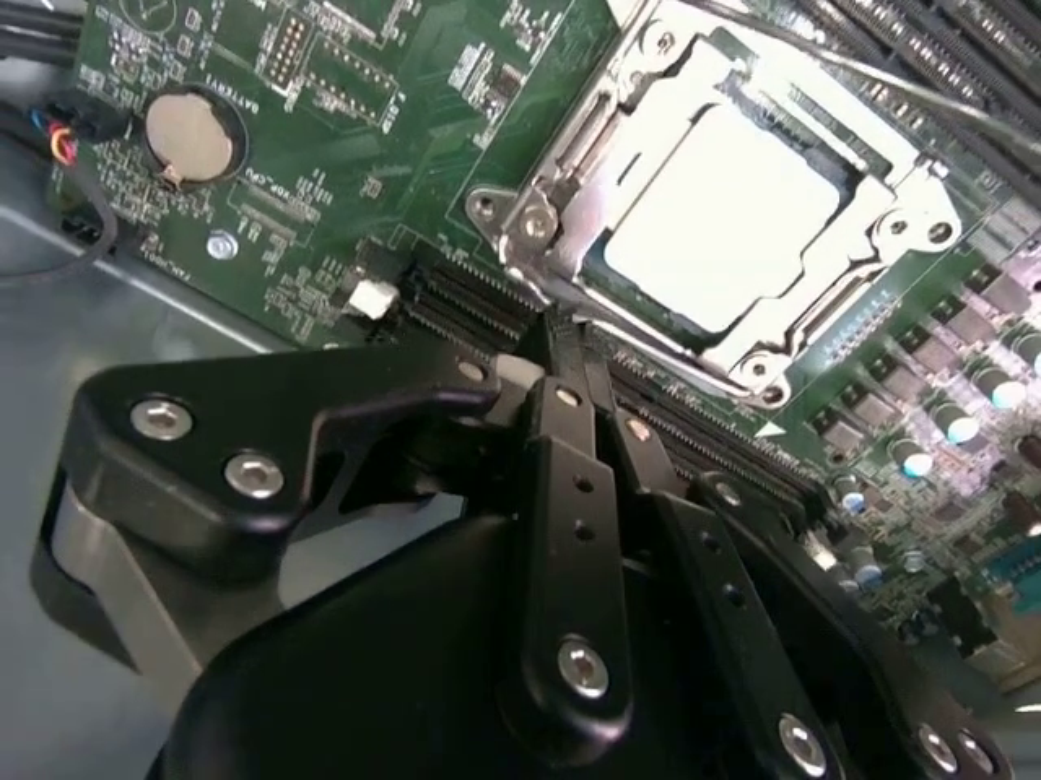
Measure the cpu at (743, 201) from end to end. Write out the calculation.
True size ~ 4.4 cm
Opposite edges: (665, 306), (786, 145)
Apparent size = sqrt((786 - 665)**2 + (306 - 145)**2) = 201 px
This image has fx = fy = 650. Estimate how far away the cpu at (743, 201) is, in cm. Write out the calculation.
Distance from the camera = focal length * true size / apparent size = 650 * 4.4 / 201 = 14.2 cm
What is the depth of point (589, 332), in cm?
15.6
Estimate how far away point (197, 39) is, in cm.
14.2
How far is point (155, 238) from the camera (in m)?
0.166
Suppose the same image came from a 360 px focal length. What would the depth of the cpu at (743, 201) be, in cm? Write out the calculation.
Distance from the camera = focal length * true size / apparent size = 360 * 4.4 / 201 = 7.9 cm
